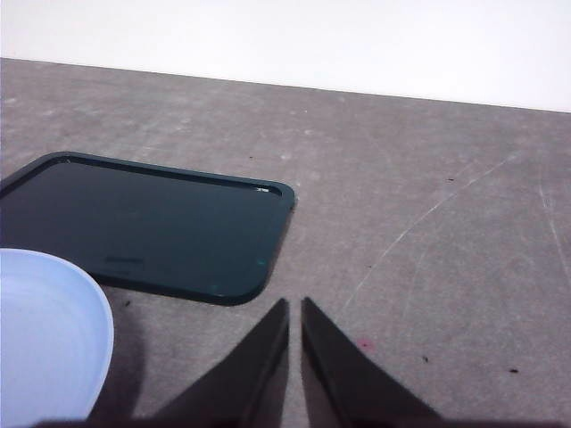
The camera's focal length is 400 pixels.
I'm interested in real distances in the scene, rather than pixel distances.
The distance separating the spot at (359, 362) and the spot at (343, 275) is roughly 227mm.
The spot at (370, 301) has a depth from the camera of 287mm.
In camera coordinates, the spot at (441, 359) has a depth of 249mm.
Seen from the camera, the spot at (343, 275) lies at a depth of 309mm.
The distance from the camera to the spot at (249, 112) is 593mm.
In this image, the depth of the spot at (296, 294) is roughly 288mm.
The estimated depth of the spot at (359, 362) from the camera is 83mm.
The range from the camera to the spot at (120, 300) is 275mm.
